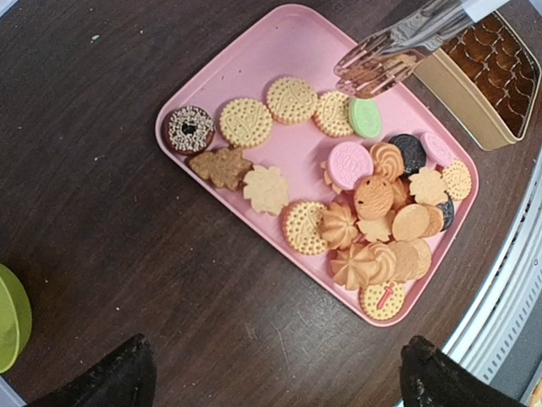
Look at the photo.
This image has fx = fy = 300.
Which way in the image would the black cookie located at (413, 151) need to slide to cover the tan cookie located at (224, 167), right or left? left
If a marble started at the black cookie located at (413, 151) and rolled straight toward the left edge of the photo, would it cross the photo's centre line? yes
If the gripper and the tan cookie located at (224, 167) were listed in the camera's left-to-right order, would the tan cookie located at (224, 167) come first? yes
